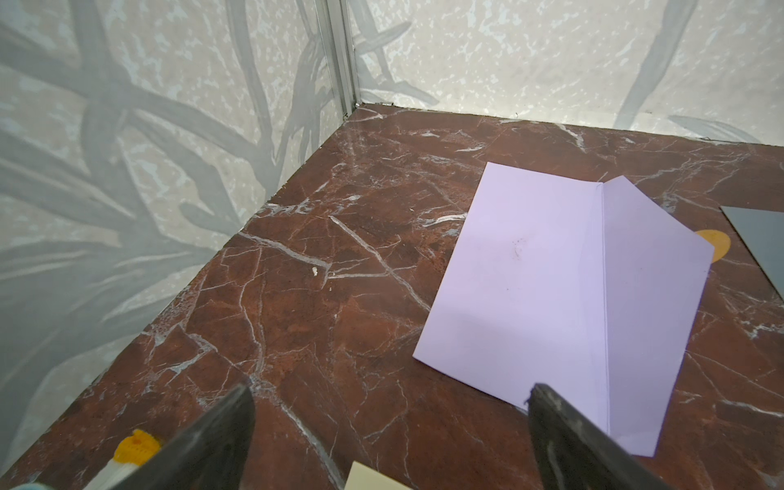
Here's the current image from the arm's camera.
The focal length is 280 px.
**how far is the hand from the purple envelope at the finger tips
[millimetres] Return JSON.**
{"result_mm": 163}

